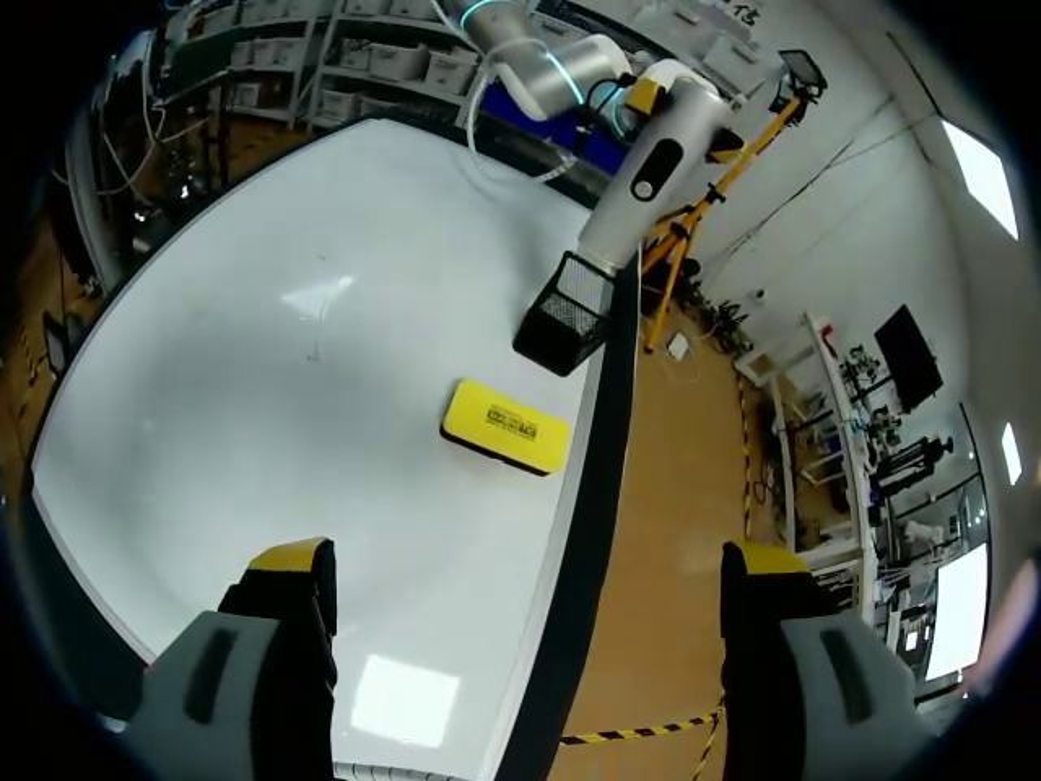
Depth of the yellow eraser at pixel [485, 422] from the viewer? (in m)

0.286 m.

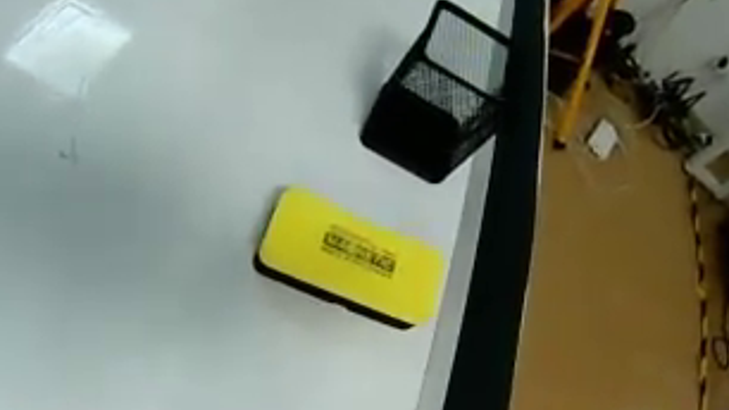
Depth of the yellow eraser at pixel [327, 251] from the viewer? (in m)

0.288 m.

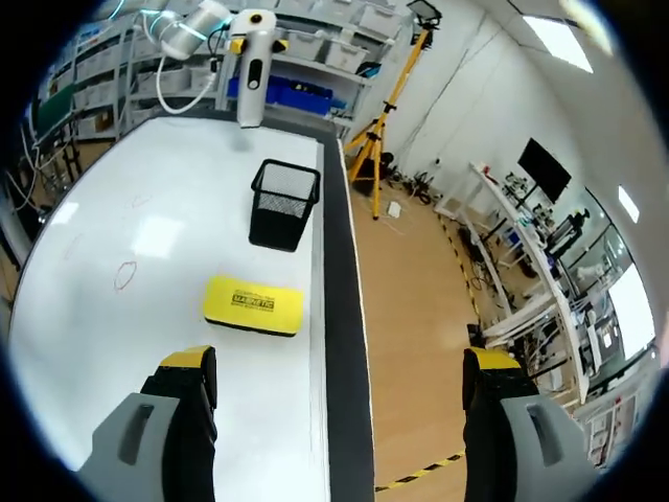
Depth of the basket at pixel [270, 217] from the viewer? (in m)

0.260 m.

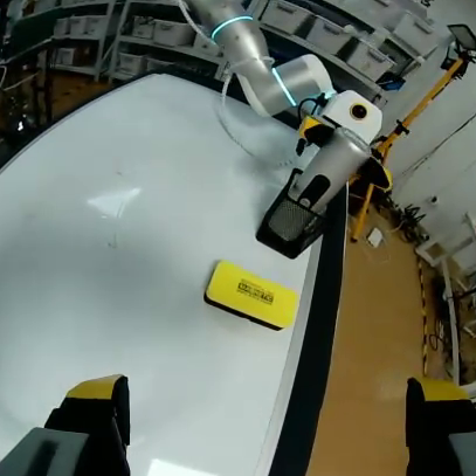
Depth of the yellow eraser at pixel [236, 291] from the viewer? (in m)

0.287 m.

